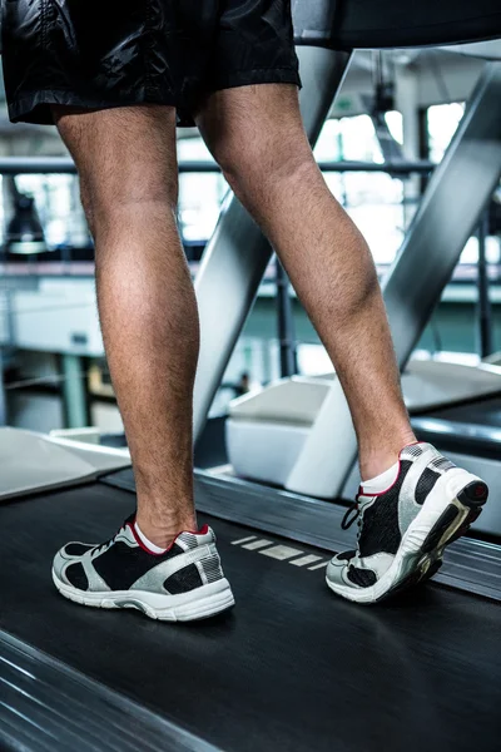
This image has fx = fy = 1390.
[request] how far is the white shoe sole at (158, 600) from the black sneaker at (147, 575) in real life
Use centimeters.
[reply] Approx. 4 cm
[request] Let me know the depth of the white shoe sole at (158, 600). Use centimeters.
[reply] Approx. 177 cm
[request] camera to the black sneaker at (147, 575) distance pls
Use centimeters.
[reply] Approx. 178 cm
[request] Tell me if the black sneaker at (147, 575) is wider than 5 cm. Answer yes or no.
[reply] Yes
